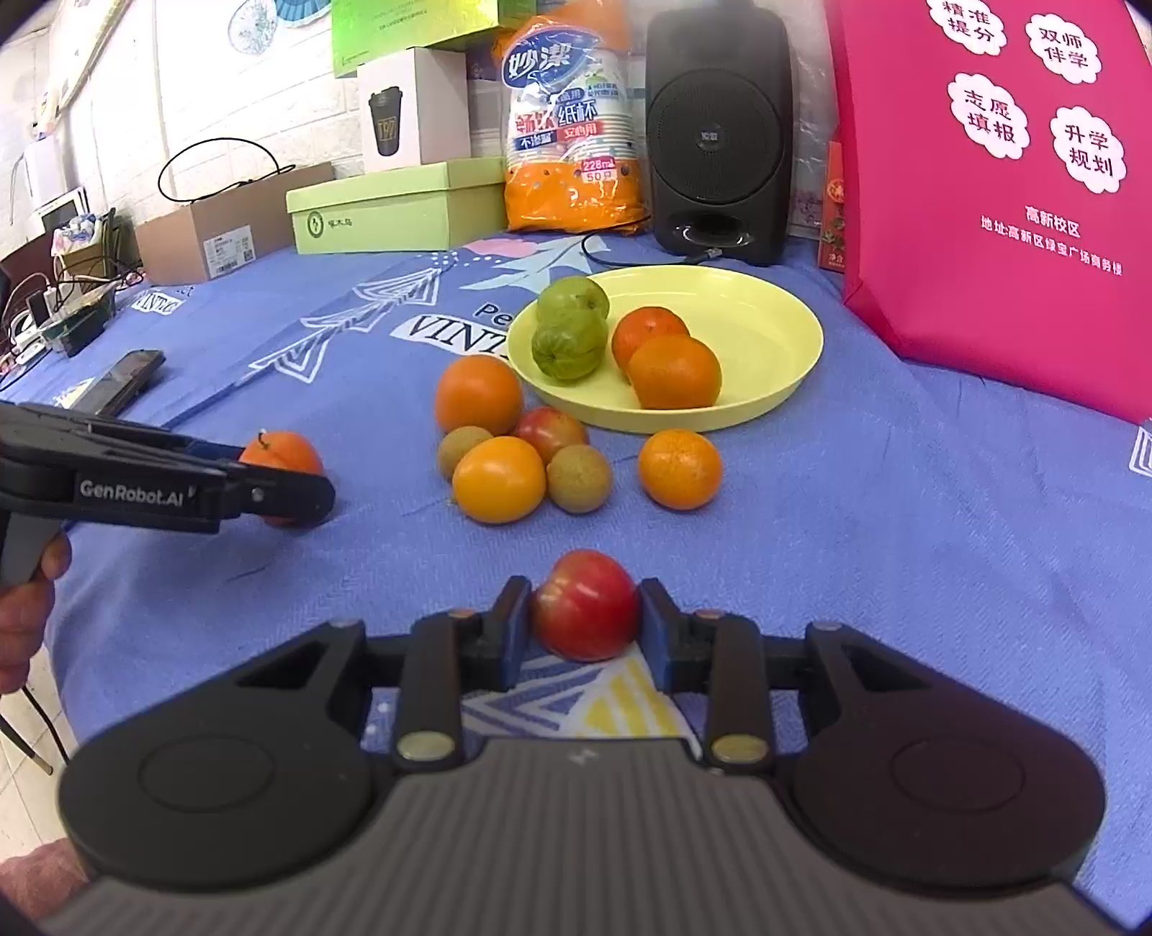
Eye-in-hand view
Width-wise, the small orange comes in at 3.3 cm.
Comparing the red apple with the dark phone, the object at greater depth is the dark phone.
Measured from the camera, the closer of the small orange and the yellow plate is the small orange.
